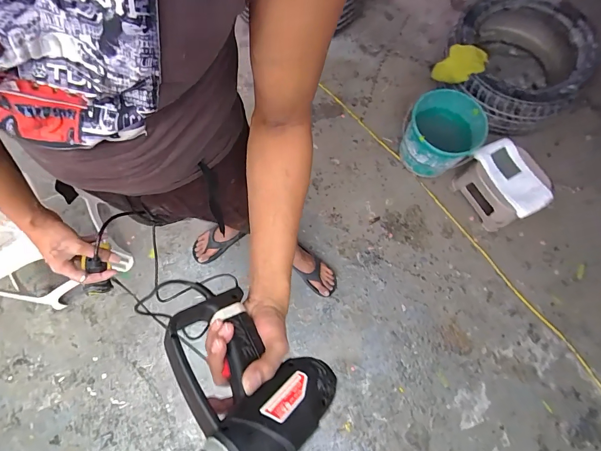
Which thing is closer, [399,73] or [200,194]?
[200,194]

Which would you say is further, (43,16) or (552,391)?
(552,391)

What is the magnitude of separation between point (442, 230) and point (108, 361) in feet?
4.69

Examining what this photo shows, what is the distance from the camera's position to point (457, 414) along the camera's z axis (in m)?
1.24

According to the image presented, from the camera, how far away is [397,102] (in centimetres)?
158.0

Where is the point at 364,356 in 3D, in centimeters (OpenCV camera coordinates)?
(24.3, 50.0, 130.3)

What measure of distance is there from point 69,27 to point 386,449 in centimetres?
142.7

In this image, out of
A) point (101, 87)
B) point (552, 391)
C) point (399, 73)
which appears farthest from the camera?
point (399, 73)

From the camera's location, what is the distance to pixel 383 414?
1.24 meters

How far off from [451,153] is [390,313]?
655 millimetres

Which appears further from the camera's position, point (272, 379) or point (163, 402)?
point (163, 402)

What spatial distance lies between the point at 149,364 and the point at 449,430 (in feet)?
3.73

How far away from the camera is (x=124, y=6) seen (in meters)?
0.21

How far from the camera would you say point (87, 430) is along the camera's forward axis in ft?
4.13

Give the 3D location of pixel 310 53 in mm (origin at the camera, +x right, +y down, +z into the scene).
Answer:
(9, -160, 317)

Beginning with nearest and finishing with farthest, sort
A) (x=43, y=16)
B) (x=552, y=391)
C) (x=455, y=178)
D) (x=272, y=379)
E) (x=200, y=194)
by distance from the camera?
(x=43, y=16) → (x=272, y=379) → (x=200, y=194) → (x=552, y=391) → (x=455, y=178)

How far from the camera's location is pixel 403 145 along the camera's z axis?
146.4cm

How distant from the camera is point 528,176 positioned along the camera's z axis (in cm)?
135.1

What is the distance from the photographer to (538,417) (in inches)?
47.27

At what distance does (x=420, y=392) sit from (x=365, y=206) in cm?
75.1

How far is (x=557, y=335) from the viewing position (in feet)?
4.14

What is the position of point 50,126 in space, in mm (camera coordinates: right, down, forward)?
(-233, -92, 318)

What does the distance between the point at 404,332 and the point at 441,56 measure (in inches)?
53.58
